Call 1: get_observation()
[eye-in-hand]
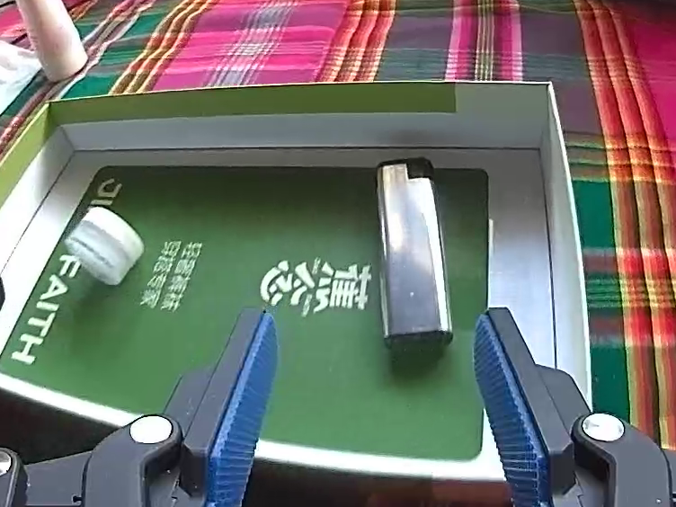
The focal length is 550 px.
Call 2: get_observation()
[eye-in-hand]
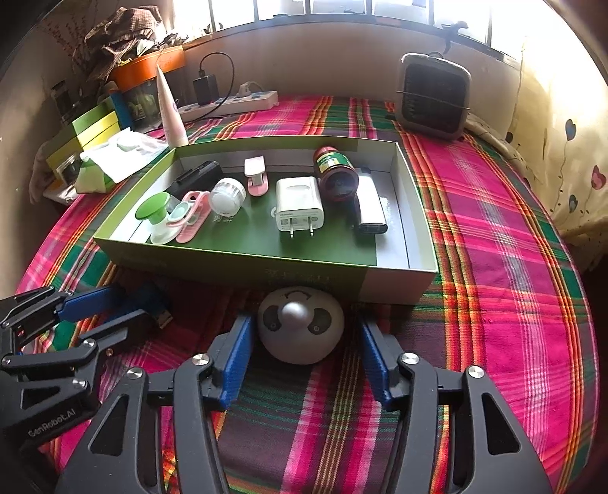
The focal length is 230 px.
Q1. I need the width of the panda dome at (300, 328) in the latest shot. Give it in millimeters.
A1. 44 mm

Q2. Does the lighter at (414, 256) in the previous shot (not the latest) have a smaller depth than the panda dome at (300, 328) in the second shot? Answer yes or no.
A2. no

